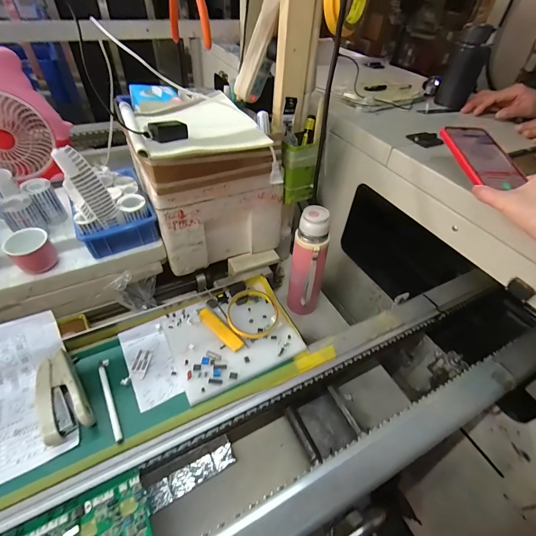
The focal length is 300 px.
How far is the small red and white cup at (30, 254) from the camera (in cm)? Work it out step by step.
Opposite edges: (19, 230), (42, 273)
True size across the line of sight ≈ 8.4 cm
Size in pixels = sqrt((42 - 19)^2 + (273 - 230)^2) = 49 px
Depth = focal length * true size / size in pixels = 300 * 8.4 / 49 = 51.4 cm
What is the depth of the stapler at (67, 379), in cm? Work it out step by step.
Opposite edges: (57, 350), (89, 427)
True size across the line of sight ≈ 10.9 cm
Size in pixels = sqrt((89 - 57)^2 + (427 - 350)^2) = 83 px
Depth = focal length * true size / size in pixels = 300 * 10.9 / 83 = 39.4 cm
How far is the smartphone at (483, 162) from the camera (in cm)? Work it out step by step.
Opposite edges: (452, 126), (506, 191)
True size across the line of sight ≈ 12.0 cm
Size in pixels = sqrt((506 - 452)^2 + (191 - 126)^2) = 85 px
Depth = focal length * true size / size in pixels = 300 * 12.0 / 85 = 42.4 cm
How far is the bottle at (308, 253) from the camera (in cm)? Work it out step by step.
Opposite edges: (317, 205), (300, 315)
True size across the line of sight ≈ 21.7 cm
Size in pixels = sqrt((317 - 300)^2 + (315 - 205)^2) = 111 px
Depth = focal length * true size / size in pixels = 300 * 21.7 / 111 = 58.6 cm
